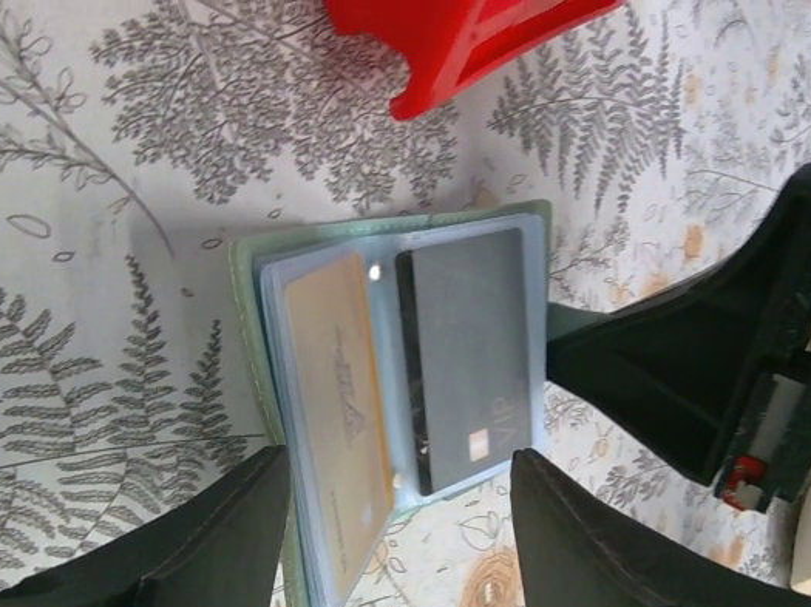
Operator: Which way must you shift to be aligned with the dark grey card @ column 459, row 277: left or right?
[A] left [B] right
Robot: [B] right
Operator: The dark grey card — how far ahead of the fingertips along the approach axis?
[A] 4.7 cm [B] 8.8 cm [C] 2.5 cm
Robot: [B] 8.8 cm
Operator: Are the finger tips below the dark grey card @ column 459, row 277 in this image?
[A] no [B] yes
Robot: [B] yes
